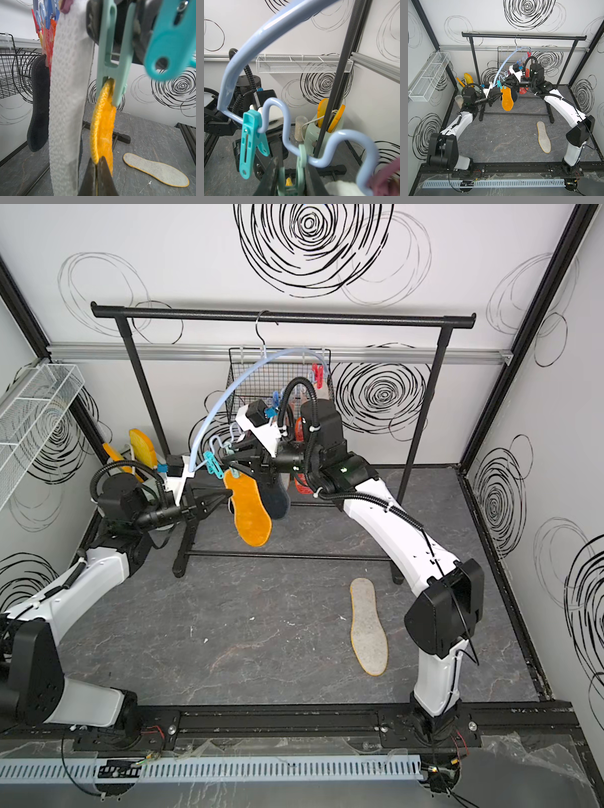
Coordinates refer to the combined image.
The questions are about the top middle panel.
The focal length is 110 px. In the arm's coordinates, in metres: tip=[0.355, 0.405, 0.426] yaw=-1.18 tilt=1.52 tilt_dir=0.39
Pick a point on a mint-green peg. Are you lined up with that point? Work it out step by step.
Mint-green peg: pixel (301, 157)
Where the gripper would land if lowered straight down: (291, 160)
Error right in the image ≈ 0.007 m
Error up in the image ≈ -0.007 m (as if seen from straight overhead; perspective puts the point's pixel above the landing spot)
Image right, in the arm's axes = (cos(yaw), sin(yaw)) = (cos(-1.18), sin(-1.18)) = (0.381, -0.925)
Image up, in the arm's axes = (-sin(yaw), cos(yaw)) = (0.925, 0.381)
Move = error right × image right + error up × image up = 0.007 × (0.381, -0.925) + (-0.007) × (0.925, 0.381) = (-0.004, -0.009) m
Goal = tip + move = (0.355, 0.405) + (-0.004, -0.009) = (0.351, 0.396) m
Length of the move = √((-0.004)² + (-0.009)²) = 0.010 m
Lined up (within 0.02 m)? 0.010 < 0.02, so yes
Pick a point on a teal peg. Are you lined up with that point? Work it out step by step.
Teal peg: pixel (249, 140)
Where the gripper would land if lowered straight down: (291, 160)
Error right in the image ≈ -0.034 m
Error up in the image ≈ 0.003 m
Image right, in the arm's axes = (cos(yaw), sin(yaw)) = (cos(-1.18), sin(-1.18)) = (0.381, -0.925)
Image up, in the arm's axes = (-sin(yaw), cos(yaw)) = (0.925, 0.381)
Move = error right × image right + error up × image up = -0.034 × (0.381, -0.925) + 0.003 × (0.925, 0.381) = (-0.010, 0.033) m
Goal = tip + move = (0.355, 0.405) + (-0.010, 0.033) = (0.345, 0.438) m
Length of the move = √((-0.010)² + 0.033²) = 0.034 m
Lined up (within 0.02 m)? 0.034 ≥ 0.02, so no
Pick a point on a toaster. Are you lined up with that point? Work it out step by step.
Toaster: pixel (313, 133)
Where the gripper would land if lowered straight down: (291, 160)
Error right in the image ≈ 0.102 m
Error up in the image ≈ 0.267 m
Image right, in the arm's axes = (cos(yaw), sin(yaw)) = (cos(-1.18), sin(-1.18)) = (0.381, -0.925)
Image up, in the arm's axes = (-sin(yaw), cos(yaw)) = (0.925, 0.381)
Move = error right × image right + error up × image up = 0.102 × (0.381, -0.925) + 0.267 × (0.925, 0.381) = (0.286, 0.007) m
Goal = tip + move = (0.355, 0.405) + (0.286, 0.007) = (0.641, 0.412) m
Length of the move = √(0.286² + 0.007²) = 0.286 m
Lined up (within 0.02 m)? 0.286 ≥ 0.02, so no
